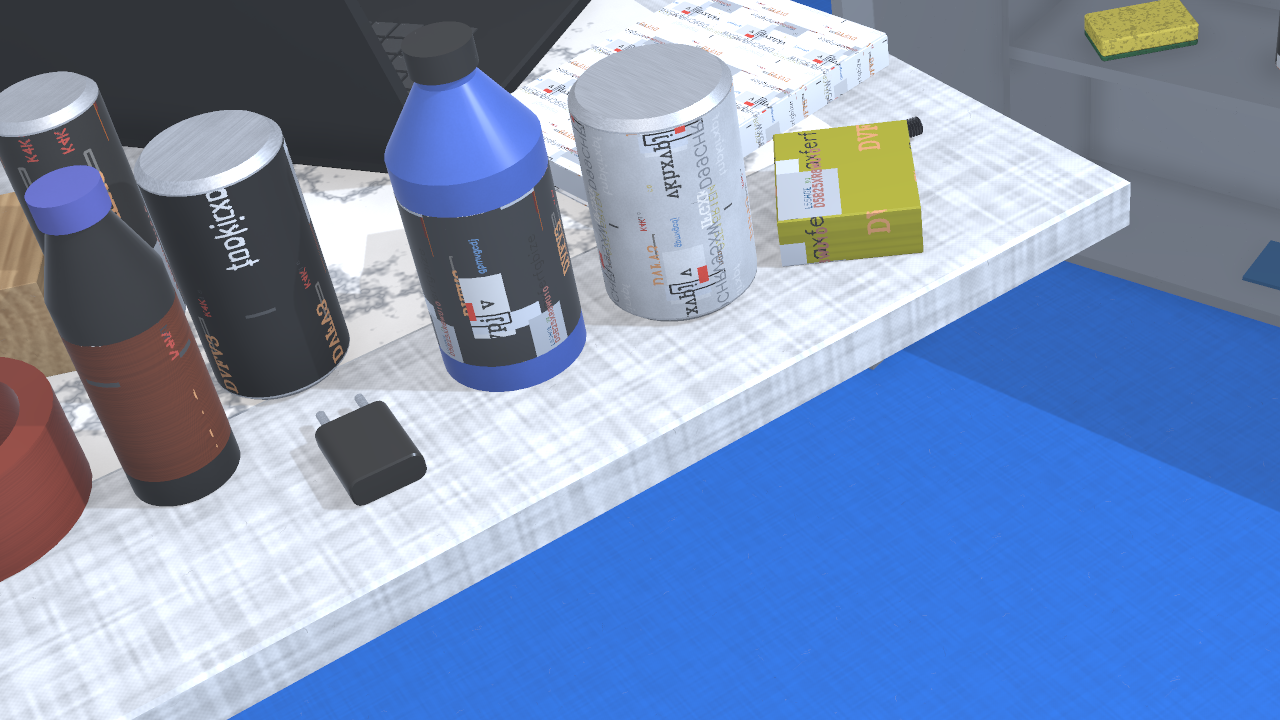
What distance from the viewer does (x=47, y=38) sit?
3.012 ft

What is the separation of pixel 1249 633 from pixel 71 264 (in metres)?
1.319

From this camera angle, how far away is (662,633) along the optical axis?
69.19 inches

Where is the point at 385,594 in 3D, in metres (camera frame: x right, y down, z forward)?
(-0.104, 0.096, 0.679)

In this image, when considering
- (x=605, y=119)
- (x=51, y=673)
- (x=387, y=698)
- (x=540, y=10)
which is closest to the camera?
(x=51, y=673)

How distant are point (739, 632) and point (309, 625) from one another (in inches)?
43.99

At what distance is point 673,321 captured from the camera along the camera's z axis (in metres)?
0.778

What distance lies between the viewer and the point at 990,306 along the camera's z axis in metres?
2.099

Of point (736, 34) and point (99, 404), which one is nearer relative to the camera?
point (99, 404)

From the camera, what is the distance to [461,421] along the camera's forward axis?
74.5cm

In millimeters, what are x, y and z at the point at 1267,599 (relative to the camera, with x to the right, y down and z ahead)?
(630, 240, 1669)

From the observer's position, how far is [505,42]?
99.6 centimetres

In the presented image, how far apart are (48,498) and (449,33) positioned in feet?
0.860

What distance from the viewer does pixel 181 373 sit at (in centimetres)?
69.8

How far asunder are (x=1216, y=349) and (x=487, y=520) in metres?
1.482

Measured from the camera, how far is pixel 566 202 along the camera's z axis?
2.856 feet

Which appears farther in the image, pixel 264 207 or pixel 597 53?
pixel 597 53
